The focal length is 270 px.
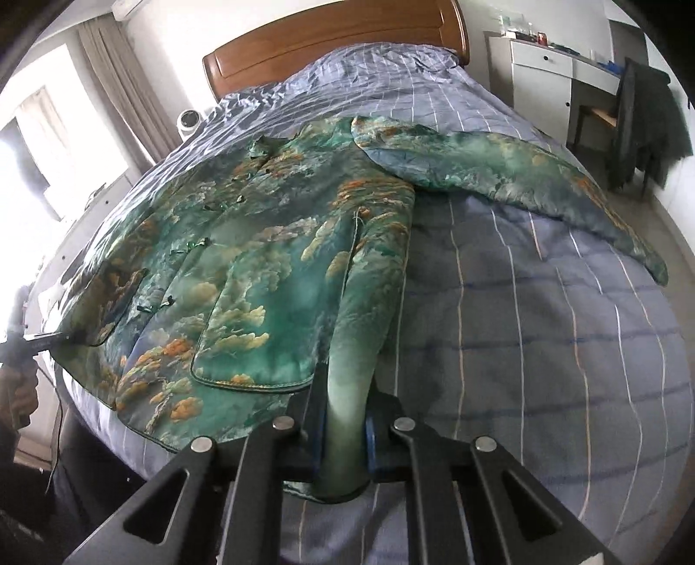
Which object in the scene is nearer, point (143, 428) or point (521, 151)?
point (143, 428)

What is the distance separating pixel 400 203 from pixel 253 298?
6.38 inches

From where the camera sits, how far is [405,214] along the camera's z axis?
0.231m

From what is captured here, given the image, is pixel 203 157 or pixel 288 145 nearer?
pixel 288 145

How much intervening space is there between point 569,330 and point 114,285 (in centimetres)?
57.3

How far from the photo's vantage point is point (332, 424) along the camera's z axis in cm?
8.7

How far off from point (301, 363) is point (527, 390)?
0.492ft

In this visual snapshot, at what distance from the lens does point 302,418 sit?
82 millimetres

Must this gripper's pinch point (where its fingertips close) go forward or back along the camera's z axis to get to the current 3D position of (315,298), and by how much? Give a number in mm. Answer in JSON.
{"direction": "forward", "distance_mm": 58}

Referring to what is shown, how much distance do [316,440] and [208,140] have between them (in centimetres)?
121.4

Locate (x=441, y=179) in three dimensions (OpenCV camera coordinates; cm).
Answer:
(11.7, -13.9, 27.6)

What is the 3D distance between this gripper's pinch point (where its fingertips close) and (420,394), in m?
0.067

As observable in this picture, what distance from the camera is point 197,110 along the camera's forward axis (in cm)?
166.1

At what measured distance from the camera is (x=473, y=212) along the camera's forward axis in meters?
0.249

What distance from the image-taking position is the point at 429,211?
270 millimetres

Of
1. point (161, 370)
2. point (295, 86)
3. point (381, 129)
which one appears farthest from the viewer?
point (295, 86)

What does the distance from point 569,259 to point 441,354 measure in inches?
6.39

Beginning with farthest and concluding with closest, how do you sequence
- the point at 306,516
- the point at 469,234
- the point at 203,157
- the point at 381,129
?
the point at 203,157
the point at 381,129
the point at 469,234
the point at 306,516

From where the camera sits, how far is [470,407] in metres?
0.149

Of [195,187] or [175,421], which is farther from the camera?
[195,187]

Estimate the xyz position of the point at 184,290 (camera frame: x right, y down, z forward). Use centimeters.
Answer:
(-16.1, -0.9, 24.4)

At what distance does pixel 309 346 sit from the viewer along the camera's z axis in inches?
6.38

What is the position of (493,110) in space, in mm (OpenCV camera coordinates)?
(357, -443, 437)

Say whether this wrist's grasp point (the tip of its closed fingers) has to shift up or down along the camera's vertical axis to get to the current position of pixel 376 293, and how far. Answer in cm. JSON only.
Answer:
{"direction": "up", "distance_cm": 4.0}

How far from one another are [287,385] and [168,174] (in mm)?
976

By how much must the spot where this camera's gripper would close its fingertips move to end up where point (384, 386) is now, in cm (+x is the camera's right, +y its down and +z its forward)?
(2.8, 2.2, 4.5)

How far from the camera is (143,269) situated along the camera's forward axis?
1.090 ft
